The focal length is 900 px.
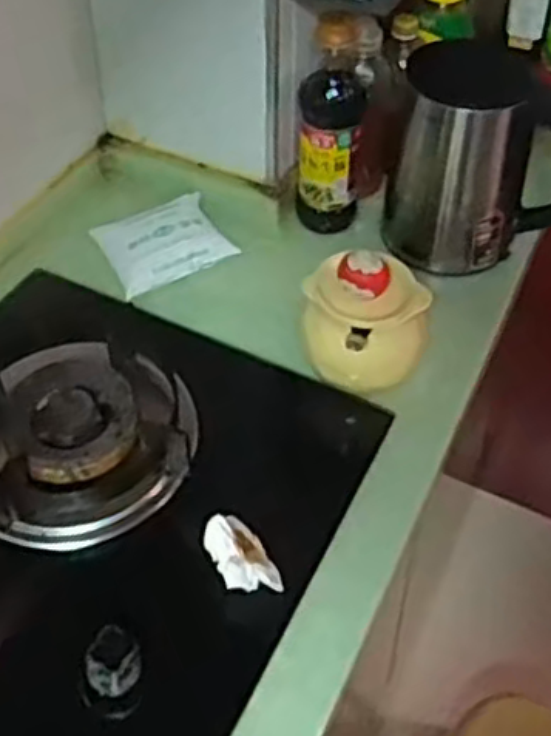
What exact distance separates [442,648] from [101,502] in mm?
990

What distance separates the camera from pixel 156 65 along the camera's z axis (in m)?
1.013

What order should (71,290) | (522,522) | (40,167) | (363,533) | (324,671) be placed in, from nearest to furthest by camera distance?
(324,671), (363,533), (71,290), (40,167), (522,522)

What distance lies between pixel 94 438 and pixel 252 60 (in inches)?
17.19

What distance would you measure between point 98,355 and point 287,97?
0.371 meters

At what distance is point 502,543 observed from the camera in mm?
1743

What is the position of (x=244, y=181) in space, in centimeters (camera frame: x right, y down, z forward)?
(-3.8, -22.6, 106.7)

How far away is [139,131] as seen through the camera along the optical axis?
1095 millimetres

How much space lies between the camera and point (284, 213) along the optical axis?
106.0 cm

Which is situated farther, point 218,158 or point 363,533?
point 218,158

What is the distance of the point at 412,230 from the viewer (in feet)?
3.337

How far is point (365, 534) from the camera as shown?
0.833m

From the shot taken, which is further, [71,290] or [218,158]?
[218,158]

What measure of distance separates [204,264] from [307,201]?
148 millimetres

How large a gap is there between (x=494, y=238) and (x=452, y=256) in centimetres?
5.1

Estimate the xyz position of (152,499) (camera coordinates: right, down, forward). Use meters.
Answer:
(-0.113, 0.116, 0.852)

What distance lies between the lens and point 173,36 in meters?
0.974

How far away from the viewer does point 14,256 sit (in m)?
1.035

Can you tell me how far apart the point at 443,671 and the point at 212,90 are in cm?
108.0

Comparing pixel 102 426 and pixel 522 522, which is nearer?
pixel 102 426

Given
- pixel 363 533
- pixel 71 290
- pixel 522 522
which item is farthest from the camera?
pixel 522 522

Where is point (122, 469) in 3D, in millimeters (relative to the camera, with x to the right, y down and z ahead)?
(-137, 88, 828)

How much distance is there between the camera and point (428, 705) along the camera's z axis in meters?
1.569
